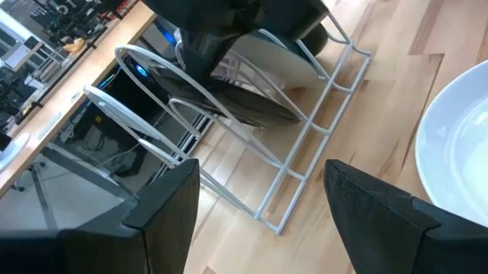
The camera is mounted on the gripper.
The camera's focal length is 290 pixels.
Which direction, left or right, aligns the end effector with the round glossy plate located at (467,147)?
Right, judging by the image.
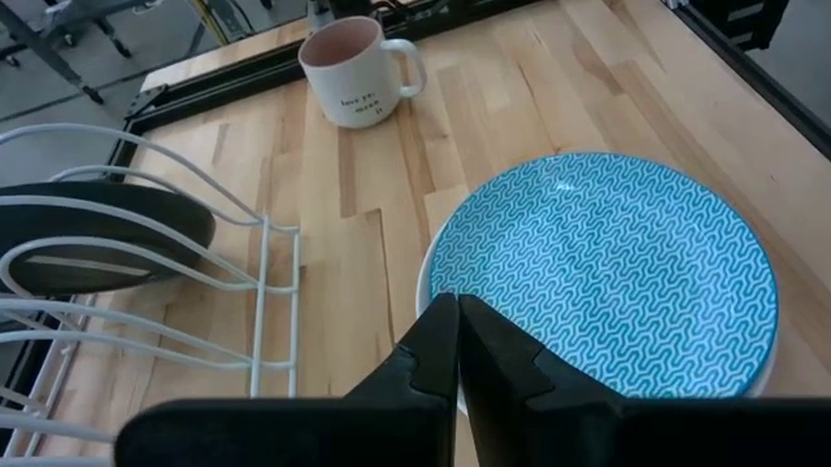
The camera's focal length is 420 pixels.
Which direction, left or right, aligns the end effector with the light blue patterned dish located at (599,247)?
Right, judging by the image.
